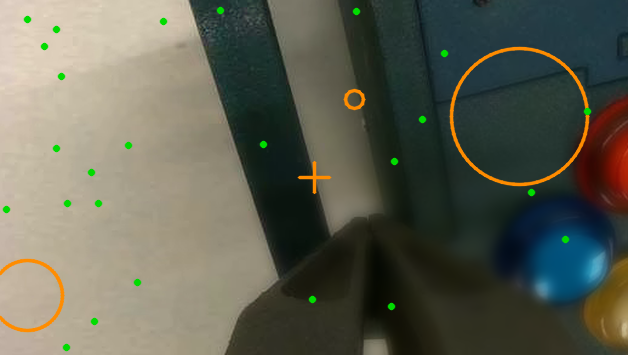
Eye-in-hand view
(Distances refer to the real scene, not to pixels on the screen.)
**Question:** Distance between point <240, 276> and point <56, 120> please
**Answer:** 3.9 inches

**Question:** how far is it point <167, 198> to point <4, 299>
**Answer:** 3.5 inches

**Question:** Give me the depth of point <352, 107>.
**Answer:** 8.2 inches

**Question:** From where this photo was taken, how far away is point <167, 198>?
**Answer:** 8.7 inches

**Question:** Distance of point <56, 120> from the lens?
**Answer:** 8.0 inches

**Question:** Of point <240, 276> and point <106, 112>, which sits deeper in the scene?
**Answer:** point <240, 276>

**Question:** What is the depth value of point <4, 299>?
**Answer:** 9.3 inches

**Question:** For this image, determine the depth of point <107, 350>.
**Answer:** 9.8 inches

